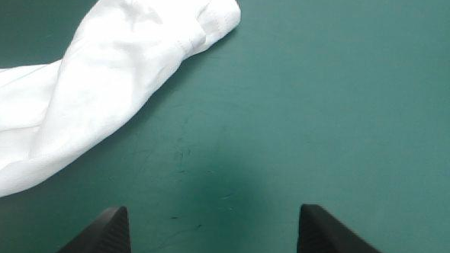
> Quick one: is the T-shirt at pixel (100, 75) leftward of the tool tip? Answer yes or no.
yes
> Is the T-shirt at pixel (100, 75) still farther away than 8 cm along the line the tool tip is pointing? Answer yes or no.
yes
